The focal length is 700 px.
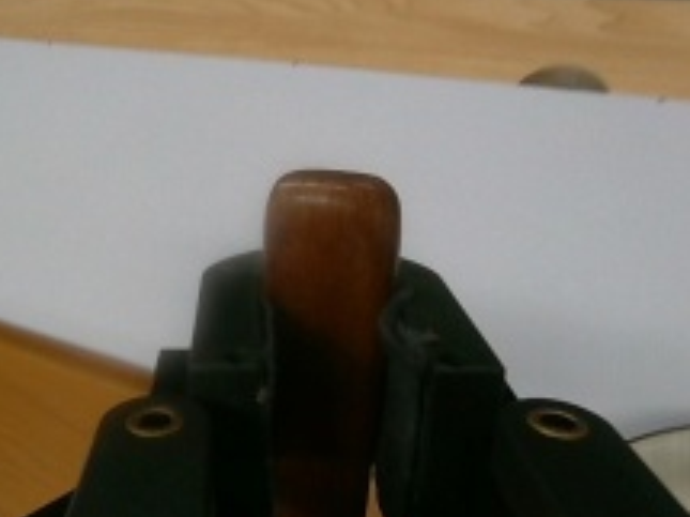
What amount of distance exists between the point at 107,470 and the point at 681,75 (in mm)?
421

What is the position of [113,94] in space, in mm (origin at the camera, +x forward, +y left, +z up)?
(451, 154, 109)

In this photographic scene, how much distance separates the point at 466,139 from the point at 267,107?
0.119 metres

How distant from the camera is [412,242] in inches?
13.87

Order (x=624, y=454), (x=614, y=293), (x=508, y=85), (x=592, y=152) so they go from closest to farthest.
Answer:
1. (x=624, y=454)
2. (x=614, y=293)
3. (x=592, y=152)
4. (x=508, y=85)

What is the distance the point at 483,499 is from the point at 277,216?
4.0cm

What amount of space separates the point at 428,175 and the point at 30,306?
22.7cm

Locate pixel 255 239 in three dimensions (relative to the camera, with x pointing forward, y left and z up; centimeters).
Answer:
(36.8, 4.8, 1.0)

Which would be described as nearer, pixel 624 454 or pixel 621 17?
pixel 624 454

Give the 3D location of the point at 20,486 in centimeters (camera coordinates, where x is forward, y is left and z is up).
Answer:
(30.7, 15.2, -10.7)

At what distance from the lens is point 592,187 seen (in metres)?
0.354

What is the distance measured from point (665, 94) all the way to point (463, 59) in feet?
0.369

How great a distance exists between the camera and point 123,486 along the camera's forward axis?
0.059 metres

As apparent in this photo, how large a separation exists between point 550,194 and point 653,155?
0.168ft

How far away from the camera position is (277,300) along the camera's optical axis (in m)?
0.089

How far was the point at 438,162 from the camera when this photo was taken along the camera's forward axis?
377 millimetres

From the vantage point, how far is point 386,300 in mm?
91

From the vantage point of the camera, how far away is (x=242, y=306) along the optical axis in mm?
86

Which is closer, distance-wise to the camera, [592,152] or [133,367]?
[133,367]

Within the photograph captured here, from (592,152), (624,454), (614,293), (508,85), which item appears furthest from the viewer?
(508,85)

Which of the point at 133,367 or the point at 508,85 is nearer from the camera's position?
the point at 133,367

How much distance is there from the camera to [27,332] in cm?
34.5

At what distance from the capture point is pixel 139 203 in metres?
0.395
